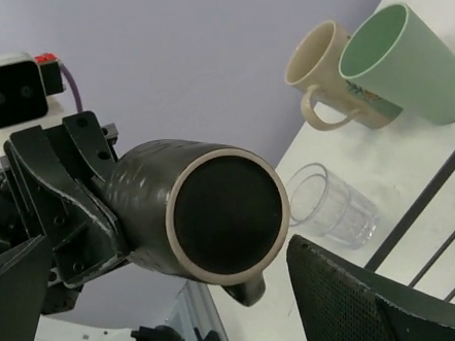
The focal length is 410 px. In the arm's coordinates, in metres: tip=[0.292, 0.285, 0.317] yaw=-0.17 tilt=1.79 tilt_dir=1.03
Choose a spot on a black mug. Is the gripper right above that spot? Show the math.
Black mug: at (188, 211)
Going straight down, the gripper lands at: (167, 235)
Gap right in the picture ≈ 0.015 m
Gap up in the picture ≈ -0.004 m
Picture right, in the arm's axes = (cos(yaw), sin(yaw)) = (cos(-0.17), sin(-0.17)) = (0.986, -0.169)
Picture up, in the arm's axes = (-sin(yaw), cos(yaw)) = (0.169, 0.986)
Move = gap right × picture right + gap up × picture up = 0.015 × (0.986, -0.169) + (-0.004) × (0.169, 0.986) = (0.014, -0.006) m
Target = tip + move = (0.292, 0.285) + (0.014, -0.006) = (0.306, 0.279) m
Distance to move = √(0.014² + (-0.006)²) = 0.015 m
Lined up (within 0.02 m)? 0.015 < 0.02, so yes
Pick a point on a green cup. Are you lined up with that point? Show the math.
Green cup: at (410, 62)
Going straight down, the gripper lands at: (167, 235)
Gap right in the picture ≈ 0.139 m
Gap up in the picture ≈ 0.273 m
Picture right, in the arm's axes = (cos(yaw), sin(yaw)) = (cos(-0.17), sin(-0.17)) = (0.986, -0.169)
Picture up, in the arm's axes = (-sin(yaw), cos(yaw)) = (0.169, 0.986)
Move = gap right × picture right + gap up × picture up = 0.139 × (0.986, -0.169) + 0.273 × (0.169, 0.986) = (0.183, 0.246) m
Target = tip + move = (0.292, 0.285) + (0.183, 0.246) = (0.475, 0.531) m
Distance to move = √(0.183² + 0.246²) = 0.307 m
Lined up (within 0.02 m)? 0.307 ≥ 0.02, so no
